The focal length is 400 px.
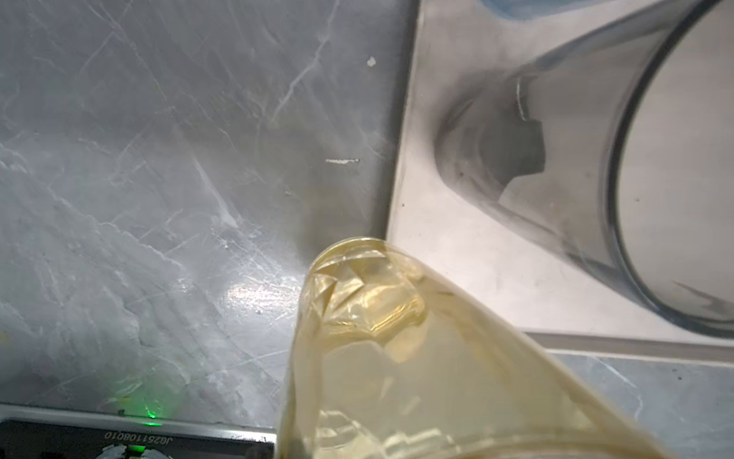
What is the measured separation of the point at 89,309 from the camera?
0.713ft

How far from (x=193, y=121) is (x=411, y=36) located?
0.417 ft

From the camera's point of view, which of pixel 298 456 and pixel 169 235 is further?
pixel 169 235

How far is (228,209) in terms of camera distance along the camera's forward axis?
0.224 m

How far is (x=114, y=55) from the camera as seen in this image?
195 mm

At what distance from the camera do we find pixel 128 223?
8.39 inches

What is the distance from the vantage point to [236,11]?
20.5cm

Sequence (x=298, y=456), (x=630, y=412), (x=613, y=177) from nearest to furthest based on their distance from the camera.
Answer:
(x=298, y=456)
(x=613, y=177)
(x=630, y=412)

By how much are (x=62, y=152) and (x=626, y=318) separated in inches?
14.11

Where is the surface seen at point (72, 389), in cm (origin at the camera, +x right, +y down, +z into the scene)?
(-19.5, 10.0, 22.5)

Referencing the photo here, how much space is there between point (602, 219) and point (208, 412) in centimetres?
24.4

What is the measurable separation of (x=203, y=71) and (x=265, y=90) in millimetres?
36

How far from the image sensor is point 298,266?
0.788 ft

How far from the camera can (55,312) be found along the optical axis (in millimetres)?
213

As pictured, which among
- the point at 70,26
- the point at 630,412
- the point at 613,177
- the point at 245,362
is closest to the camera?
the point at 613,177

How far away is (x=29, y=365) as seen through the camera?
0.216 m

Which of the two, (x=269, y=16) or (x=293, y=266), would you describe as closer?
(x=269, y=16)

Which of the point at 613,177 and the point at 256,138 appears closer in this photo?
the point at 613,177

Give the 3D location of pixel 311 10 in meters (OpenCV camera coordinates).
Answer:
(-0.032, -0.109, 0.213)

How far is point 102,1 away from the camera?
0.189m

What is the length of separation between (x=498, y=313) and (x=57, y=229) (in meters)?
0.276

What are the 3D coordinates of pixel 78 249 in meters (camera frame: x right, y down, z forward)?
(-0.174, 0.011, 0.209)

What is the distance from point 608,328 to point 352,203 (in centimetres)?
18.3
